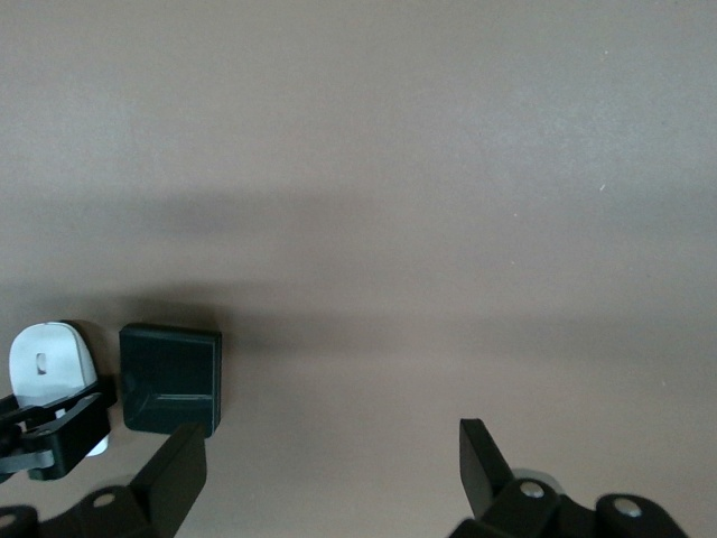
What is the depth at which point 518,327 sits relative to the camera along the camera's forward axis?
12.08 inches

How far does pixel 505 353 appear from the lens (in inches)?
12.28

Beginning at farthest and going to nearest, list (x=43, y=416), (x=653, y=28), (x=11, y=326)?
(x=11, y=326) > (x=43, y=416) > (x=653, y=28)

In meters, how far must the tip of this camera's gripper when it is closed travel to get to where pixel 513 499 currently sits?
0.079

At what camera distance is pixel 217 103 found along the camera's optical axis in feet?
0.942

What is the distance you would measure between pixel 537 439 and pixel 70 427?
326 mm

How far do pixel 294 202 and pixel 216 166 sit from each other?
0.058 metres

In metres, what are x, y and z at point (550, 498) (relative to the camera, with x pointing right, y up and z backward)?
(0.044, -0.053, -0.100)

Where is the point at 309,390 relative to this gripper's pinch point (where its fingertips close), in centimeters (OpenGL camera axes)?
(-2.8, -3.2, -16.6)

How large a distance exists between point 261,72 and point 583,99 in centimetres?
20.6

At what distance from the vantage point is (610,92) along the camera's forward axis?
0.268 m

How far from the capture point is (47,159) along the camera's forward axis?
0.304 m

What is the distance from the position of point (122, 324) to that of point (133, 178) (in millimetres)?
111

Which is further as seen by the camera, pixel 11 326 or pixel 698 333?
pixel 11 326

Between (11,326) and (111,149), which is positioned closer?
(111,149)

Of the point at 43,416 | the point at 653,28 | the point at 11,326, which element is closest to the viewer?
the point at 653,28

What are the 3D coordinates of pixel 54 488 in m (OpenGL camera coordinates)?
(-0.263, -0.186, -0.368)

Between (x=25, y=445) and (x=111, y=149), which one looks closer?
(x=25, y=445)

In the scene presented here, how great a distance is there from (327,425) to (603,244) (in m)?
0.238

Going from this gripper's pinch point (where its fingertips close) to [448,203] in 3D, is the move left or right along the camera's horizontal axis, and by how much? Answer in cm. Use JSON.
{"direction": "right", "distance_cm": 6.9}

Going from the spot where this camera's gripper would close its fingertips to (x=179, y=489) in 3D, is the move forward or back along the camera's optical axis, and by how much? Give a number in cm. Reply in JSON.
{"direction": "back", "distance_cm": 3.6}

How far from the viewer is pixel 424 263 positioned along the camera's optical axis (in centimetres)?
30.2

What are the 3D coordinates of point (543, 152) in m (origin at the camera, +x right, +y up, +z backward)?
(0.118, 0.076, -0.279)

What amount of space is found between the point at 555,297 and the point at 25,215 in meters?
0.386

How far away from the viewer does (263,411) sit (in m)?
0.337

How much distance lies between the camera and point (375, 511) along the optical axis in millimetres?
349

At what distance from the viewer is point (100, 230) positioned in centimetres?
31.3
